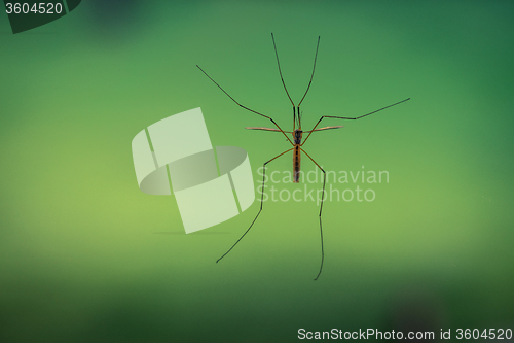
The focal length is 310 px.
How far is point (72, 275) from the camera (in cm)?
9.0
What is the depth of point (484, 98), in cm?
9.0
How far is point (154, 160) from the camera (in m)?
0.09
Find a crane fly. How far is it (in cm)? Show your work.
Position in the image: (295, 142)
Opposite edges: (272, 35), (316, 278)
Size in pixels = √((316 - 272)² + (278 - 35)²) = 247 px
Real size ≈ 6.8 cm
Depth = focal length · real size / size in pixels = 310 · 6.8 / 247 = 8.5 cm
